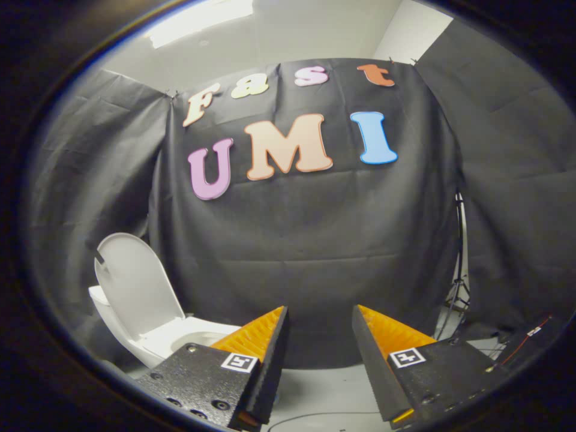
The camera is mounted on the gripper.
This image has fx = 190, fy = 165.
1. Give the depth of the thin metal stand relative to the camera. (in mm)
It's 604 millimeters away.
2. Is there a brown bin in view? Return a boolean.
False
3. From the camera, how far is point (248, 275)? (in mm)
Estimated at 781 millimeters.
